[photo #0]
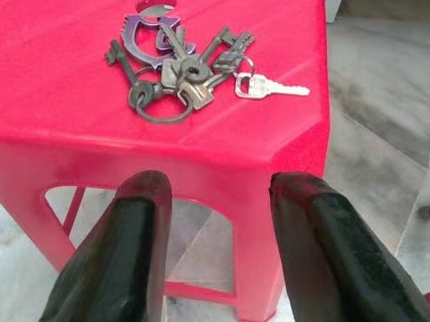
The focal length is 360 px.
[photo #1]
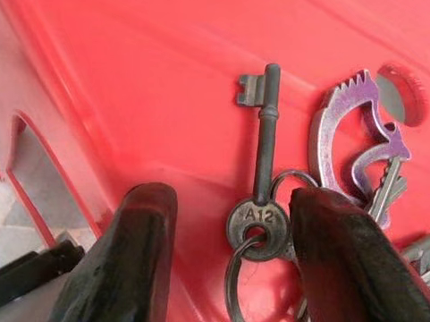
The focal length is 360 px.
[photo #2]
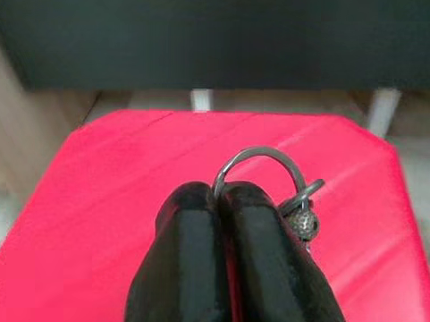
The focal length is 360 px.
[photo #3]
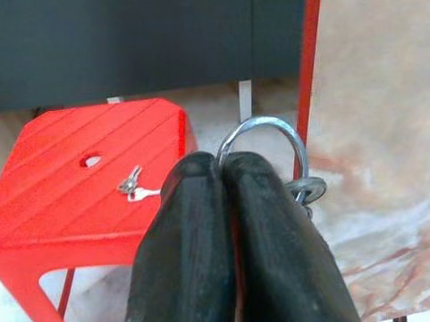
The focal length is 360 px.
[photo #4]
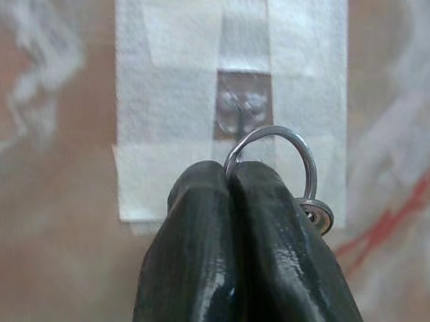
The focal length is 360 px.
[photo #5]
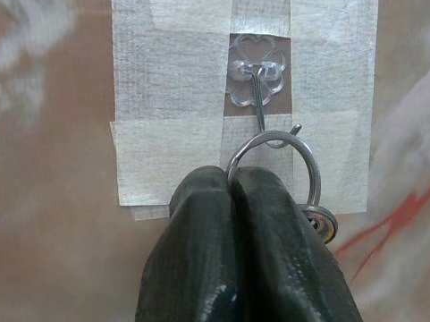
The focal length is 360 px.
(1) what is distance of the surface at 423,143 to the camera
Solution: Approx. 13.5 centimetres.
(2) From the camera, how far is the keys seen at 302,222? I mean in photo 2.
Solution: Approx. 9.3 centimetres.
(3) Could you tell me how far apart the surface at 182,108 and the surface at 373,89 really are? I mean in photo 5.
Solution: Approx. 6.6 centimetres.
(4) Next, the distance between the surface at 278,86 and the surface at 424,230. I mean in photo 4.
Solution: Approx. 10.1 centimetres.
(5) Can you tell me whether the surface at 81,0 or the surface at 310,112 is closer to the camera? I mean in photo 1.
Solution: The surface at 81,0.
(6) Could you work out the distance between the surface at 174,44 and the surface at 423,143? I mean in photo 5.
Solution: Approx. 9.9 centimetres.
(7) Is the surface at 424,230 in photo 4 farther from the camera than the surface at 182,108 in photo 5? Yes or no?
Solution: Yes.
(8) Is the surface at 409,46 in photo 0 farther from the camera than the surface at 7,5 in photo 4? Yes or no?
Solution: Yes.
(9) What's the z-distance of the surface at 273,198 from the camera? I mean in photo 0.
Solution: Approx. 10.4 centimetres.
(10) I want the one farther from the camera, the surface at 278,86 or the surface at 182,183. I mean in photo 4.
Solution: The surface at 278,86.
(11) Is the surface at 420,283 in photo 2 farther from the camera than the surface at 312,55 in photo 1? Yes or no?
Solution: Yes.
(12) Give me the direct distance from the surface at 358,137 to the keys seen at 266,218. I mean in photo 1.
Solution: Approx. 5.8 centimetres.
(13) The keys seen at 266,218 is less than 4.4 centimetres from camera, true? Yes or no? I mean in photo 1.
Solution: No.
